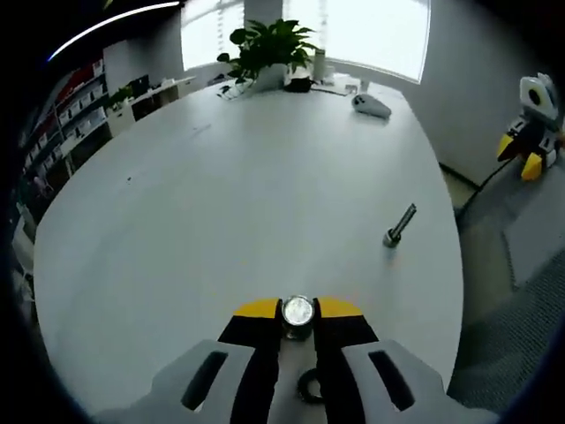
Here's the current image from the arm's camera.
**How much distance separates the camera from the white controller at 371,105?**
49.0 cm

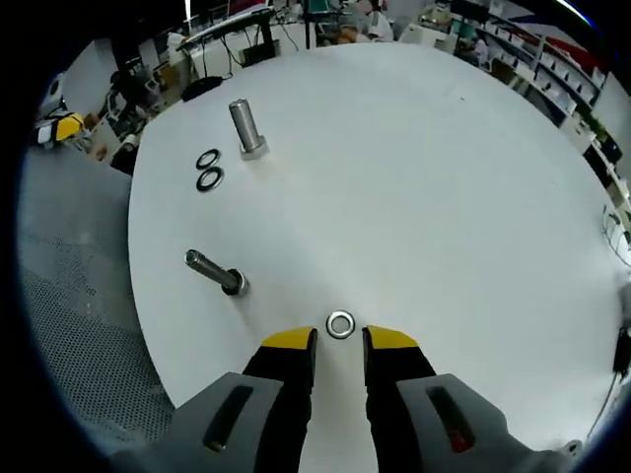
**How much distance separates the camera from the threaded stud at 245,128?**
17.2 cm

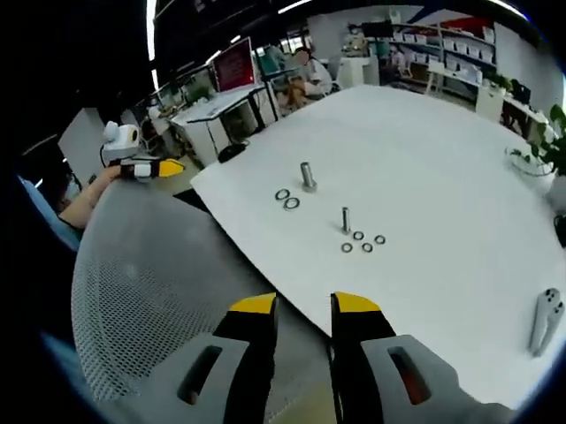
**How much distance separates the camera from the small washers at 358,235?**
31.0 cm

